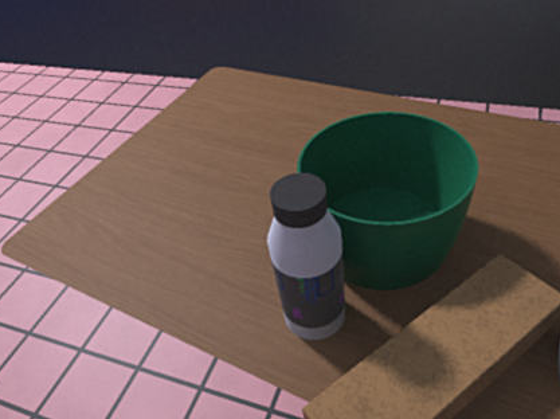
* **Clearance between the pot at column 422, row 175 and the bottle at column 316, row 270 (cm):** 0.5
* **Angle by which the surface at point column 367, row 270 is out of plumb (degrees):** 9
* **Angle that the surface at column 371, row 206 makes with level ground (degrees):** 0
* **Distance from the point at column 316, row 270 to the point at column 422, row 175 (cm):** 16.0
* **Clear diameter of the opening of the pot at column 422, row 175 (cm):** 11.6
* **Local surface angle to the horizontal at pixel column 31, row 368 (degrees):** 0
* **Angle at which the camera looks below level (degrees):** 43
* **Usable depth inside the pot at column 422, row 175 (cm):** 7.0
